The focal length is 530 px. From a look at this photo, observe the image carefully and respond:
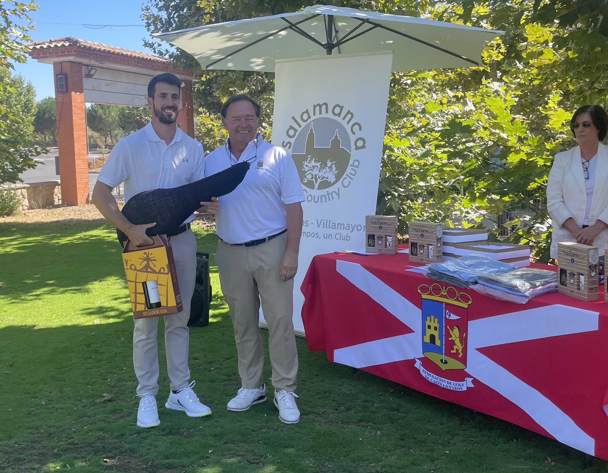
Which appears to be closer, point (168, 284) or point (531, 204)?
point (168, 284)

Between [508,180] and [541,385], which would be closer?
[541,385]

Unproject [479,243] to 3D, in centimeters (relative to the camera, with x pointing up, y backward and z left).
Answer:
(-4, -349, -115)

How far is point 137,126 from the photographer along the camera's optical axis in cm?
2961

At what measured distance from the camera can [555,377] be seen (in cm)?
259

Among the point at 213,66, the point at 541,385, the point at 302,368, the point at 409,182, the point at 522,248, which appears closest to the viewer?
the point at 541,385

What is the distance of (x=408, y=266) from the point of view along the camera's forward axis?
3.46m

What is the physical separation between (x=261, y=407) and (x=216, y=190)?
1.42m

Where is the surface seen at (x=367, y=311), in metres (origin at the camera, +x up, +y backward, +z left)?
(-0.50, -3.56, -0.43)

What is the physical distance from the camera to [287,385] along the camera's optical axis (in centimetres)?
329

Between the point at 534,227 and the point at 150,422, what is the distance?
3.23 m

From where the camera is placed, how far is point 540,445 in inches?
112

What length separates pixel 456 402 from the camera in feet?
10.1

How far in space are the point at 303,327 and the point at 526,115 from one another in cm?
340

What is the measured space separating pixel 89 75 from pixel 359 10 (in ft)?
43.0

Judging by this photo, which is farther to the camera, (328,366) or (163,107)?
(328,366)

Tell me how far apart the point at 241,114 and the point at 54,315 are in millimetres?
3688

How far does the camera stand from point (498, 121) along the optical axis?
13.7 feet

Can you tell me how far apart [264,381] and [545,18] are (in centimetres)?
315

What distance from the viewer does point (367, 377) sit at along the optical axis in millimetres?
3883

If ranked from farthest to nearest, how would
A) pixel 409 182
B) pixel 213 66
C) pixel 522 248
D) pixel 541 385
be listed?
pixel 409 182 > pixel 213 66 > pixel 522 248 > pixel 541 385

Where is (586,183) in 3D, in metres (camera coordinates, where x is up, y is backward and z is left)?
(0.34, -3.39, -1.80)

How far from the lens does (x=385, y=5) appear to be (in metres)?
6.63
